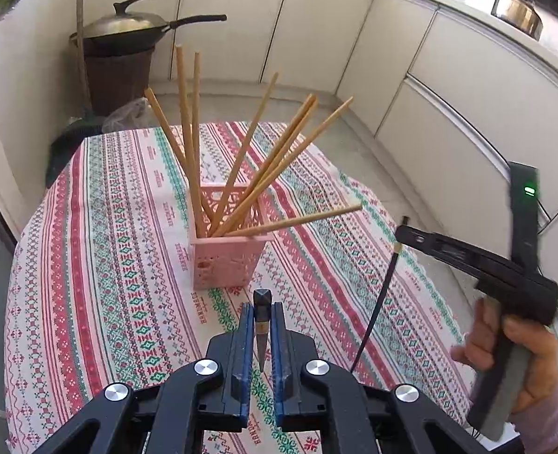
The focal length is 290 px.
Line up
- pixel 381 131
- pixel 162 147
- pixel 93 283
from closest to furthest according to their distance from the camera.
pixel 93 283, pixel 162 147, pixel 381 131

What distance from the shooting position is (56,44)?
1.828 feet

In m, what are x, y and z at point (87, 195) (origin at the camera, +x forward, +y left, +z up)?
(0.362, 0.286, 0.050)

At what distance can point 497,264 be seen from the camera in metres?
0.16

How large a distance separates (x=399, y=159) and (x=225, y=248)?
977 mm

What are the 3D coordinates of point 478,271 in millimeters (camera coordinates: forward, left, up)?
(165, -141, -29)

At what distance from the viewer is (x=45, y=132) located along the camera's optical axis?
0.61 m

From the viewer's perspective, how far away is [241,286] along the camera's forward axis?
0.34 m

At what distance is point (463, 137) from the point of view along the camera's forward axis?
748mm

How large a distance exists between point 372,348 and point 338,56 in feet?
4.28

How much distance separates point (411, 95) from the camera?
92.0 cm

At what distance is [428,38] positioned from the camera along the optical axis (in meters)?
0.77

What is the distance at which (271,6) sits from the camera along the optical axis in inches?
36.12

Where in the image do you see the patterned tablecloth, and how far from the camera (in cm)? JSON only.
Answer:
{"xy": [115, 301], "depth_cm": 28.1}

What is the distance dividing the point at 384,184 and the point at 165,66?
3.343 feet

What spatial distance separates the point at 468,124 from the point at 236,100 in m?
0.96

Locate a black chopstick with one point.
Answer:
(263, 329)

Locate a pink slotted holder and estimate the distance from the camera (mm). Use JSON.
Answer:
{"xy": [227, 258], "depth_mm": 284}

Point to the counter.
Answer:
(505,31)

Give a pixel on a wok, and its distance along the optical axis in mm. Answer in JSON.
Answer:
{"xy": [129, 27], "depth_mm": 604}

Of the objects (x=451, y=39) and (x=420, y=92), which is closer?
(x=451, y=39)
